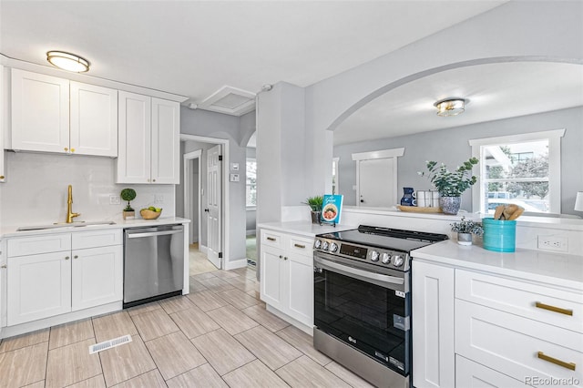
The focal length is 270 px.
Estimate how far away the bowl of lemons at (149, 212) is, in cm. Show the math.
Edge pixels: (139, 212), (161, 212)
True size ≈ 27.1 cm
Size in the image = 161 - 139 = 22 px
Distance = focal length · true size / size in the image = 270 · 27.1 / 22 = 332.6 cm
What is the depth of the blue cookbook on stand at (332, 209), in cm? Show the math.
Edge pixels: (332, 194), (332, 224)
True size ≈ 30.6 cm
Size in the image = 224 - 194 = 30 px
Distance = focal length · true size / size in the image = 270 · 30.6 / 30 = 275.4 cm
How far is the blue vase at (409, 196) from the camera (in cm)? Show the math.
Edge pixels: (408, 187), (408, 205)
True size ≈ 17.8 cm
Size in the image = 205 - 187 = 18 px
Distance = focal length · true size / size in the image = 270 · 17.8 / 18 = 267.0 cm
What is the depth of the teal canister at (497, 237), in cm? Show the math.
Edge pixels: (499, 219), (499, 252)
True size ≈ 19.8 cm
Size in the image = 252 - 219 = 33 px
Distance = focal length · true size / size in the image = 270 · 19.8 / 33 = 162.0 cm
